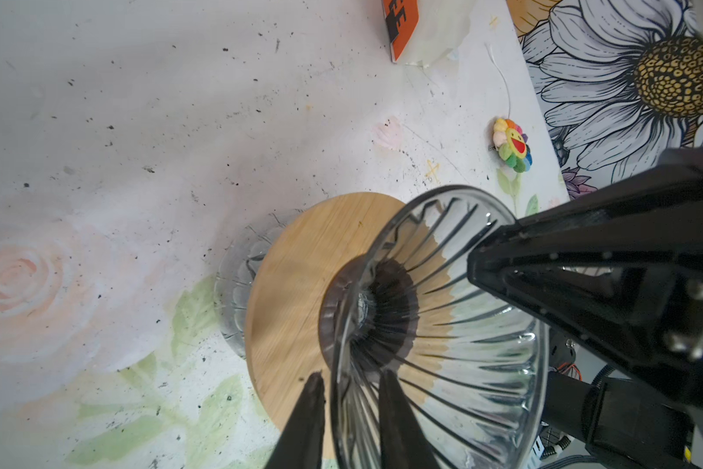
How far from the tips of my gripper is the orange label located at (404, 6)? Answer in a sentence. The gap between the jaw tips and the orange label located at (404, 6) is about 298 millimetres.
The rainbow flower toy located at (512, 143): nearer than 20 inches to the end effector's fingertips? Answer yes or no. Yes
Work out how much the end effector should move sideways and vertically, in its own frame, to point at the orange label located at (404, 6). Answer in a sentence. The alignment correction needed for the orange label located at (404, 6) in the gripper's own frame is 51 millimetres to the right and 134 millimetres up.
